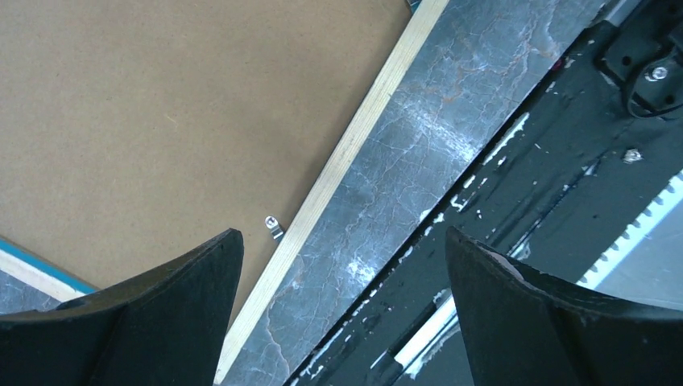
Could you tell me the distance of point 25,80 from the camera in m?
0.24

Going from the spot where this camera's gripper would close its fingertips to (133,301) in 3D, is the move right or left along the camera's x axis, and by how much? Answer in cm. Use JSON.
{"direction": "left", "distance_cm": 4.5}

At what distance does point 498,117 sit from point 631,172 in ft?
0.33

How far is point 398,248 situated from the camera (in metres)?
0.26

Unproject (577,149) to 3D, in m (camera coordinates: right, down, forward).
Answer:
(0.162, -0.032, 0.243)

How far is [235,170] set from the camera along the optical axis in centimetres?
24.9

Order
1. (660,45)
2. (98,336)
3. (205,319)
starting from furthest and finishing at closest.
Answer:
(660,45), (205,319), (98,336)

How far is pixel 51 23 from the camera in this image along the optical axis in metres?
0.24

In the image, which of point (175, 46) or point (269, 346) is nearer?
point (175, 46)

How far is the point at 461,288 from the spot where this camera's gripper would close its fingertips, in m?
0.05

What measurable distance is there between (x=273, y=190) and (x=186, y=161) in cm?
6.6

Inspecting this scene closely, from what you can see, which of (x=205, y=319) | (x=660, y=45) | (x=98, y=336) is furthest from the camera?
(x=660, y=45)

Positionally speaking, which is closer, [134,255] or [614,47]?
[614,47]

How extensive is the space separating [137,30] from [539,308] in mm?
281

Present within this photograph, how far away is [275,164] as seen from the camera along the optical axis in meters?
0.25

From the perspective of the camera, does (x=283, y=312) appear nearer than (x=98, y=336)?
No

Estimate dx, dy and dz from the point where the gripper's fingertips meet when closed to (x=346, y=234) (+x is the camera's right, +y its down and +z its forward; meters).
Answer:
(0.002, 0.011, 0.106)

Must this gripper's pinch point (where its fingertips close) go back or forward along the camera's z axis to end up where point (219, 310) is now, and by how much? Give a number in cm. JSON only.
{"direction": "back", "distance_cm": 2.9}

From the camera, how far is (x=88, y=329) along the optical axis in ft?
0.20

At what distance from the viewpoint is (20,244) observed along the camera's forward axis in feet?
0.85

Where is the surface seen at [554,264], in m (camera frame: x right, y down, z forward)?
(0.152, 0.052, 0.253)

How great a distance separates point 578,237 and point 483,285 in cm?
19.1

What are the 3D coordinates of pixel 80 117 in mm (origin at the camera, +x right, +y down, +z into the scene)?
(-189, -54, 245)

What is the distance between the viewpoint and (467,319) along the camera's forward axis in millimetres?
121

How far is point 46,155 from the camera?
24.9cm

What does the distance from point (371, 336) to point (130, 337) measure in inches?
8.69

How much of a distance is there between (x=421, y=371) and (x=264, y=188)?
0.604ft
